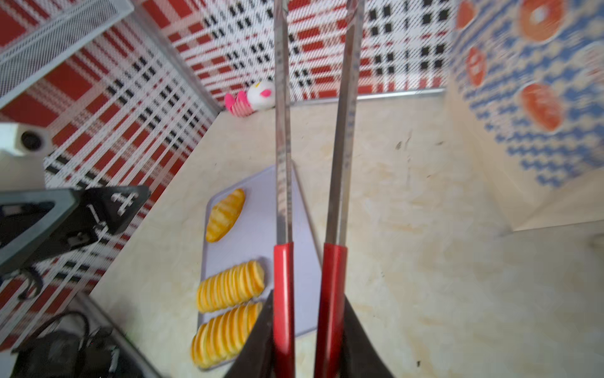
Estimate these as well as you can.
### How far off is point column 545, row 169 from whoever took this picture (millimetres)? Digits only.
231

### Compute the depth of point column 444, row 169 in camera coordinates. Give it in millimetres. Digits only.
403

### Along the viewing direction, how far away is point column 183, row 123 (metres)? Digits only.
0.841

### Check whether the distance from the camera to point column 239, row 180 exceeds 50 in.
no

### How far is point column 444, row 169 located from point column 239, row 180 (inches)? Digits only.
19.7

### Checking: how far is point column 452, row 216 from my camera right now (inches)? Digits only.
14.0

